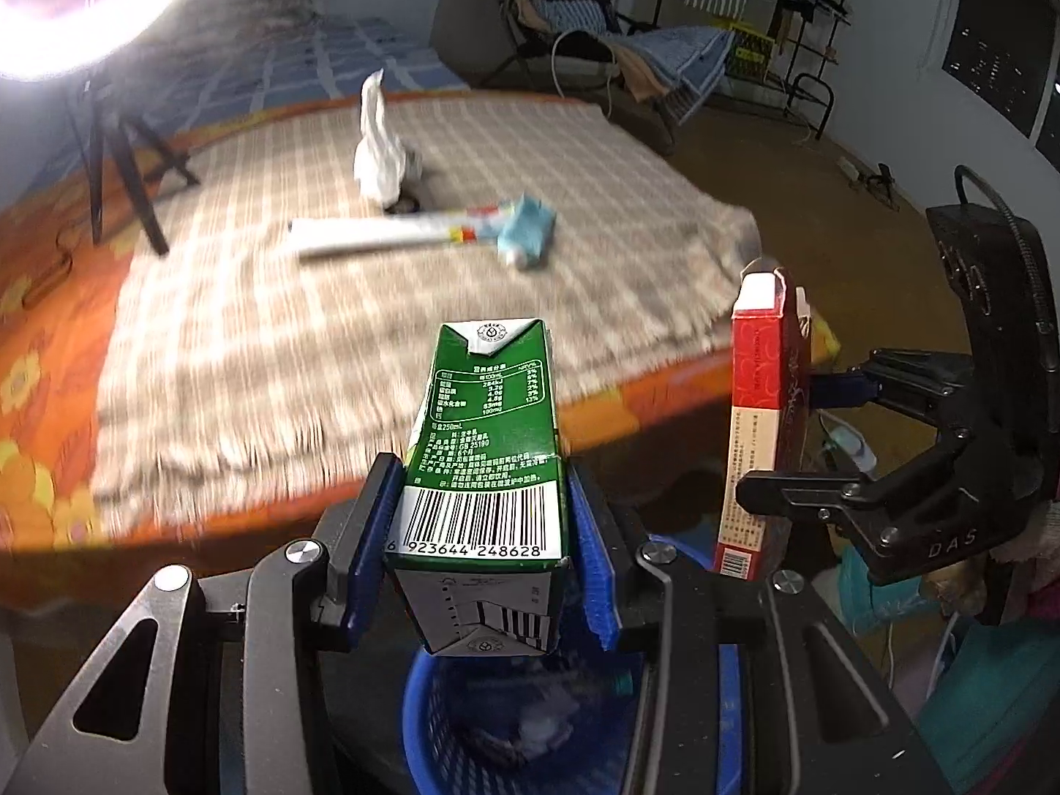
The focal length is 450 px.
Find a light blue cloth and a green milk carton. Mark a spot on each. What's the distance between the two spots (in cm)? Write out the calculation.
Light blue cloth: at (528, 227), depth: about 38.4 cm
Green milk carton: at (488, 447), depth: about 11.7 cm
Offset across the image: about 14.1 cm
Depth offset = 38.4 - 11.7 = 26.7 cm
Total distance = sqrt(offset across the image^2 + depth offset^2) = sqrt(14.1^2 + 26.7^2) = 30.2 cm
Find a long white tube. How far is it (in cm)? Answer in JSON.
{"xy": [396, 235], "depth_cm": 36.5}
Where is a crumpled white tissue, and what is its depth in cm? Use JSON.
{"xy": [382, 147], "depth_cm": 34.4}
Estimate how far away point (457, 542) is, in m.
0.09
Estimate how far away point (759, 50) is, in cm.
153.5
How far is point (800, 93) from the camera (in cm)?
184.0
